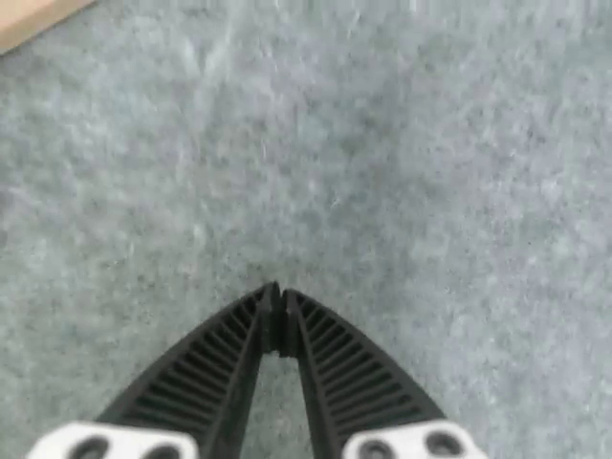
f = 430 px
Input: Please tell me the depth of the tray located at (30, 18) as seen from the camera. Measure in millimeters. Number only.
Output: 130
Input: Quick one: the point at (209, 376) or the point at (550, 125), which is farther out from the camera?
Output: point at (550, 125)
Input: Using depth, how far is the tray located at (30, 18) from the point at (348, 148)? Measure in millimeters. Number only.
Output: 106
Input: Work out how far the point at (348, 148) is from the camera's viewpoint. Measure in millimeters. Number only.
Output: 151
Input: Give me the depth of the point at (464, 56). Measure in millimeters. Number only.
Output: 167
